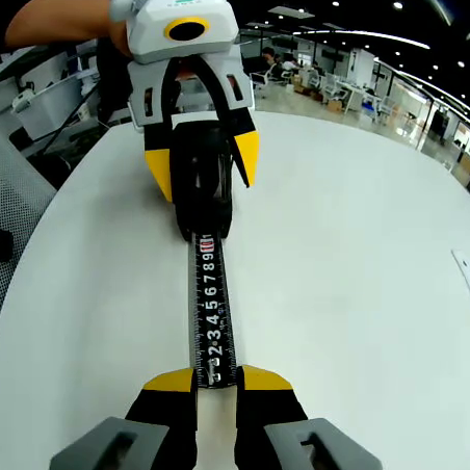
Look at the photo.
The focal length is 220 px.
A grasp on the tape measure located at column 213, row 337 requires a jaw opening of about 2.2 cm.
